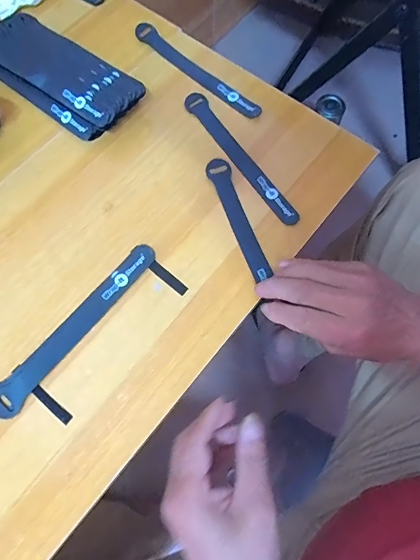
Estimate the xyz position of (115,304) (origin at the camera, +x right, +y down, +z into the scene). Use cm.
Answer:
(-9.1, 2.4, 37.9)

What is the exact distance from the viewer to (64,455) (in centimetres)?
33.7

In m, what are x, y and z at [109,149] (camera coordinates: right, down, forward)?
(-0.113, -0.146, 0.442)

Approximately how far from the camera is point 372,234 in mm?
479

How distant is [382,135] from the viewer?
1094 millimetres

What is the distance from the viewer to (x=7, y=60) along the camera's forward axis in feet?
1.472

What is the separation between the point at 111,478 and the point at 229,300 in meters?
0.186

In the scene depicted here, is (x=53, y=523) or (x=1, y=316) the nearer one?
(x=53, y=523)

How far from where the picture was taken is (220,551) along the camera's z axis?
0.263 m

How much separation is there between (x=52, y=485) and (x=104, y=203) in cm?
26.8

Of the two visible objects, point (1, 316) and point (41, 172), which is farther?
point (41, 172)

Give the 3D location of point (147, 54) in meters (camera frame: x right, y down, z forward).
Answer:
(-0.078, -0.281, 0.489)

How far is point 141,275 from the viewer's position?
0.390m

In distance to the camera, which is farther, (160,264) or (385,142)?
(385,142)

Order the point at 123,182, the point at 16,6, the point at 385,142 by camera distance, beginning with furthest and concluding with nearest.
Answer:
the point at 385,142 > the point at 16,6 > the point at 123,182

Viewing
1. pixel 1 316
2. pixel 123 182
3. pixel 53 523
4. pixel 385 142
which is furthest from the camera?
pixel 385 142

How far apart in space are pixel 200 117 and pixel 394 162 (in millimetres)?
842

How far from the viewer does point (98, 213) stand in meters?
0.412

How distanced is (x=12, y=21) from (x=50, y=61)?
7.9 cm

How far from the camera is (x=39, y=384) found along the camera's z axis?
1.168ft

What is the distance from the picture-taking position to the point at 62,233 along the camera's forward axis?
1.327 ft

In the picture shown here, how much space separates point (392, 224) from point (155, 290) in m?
0.274

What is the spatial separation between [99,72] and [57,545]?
1.519ft
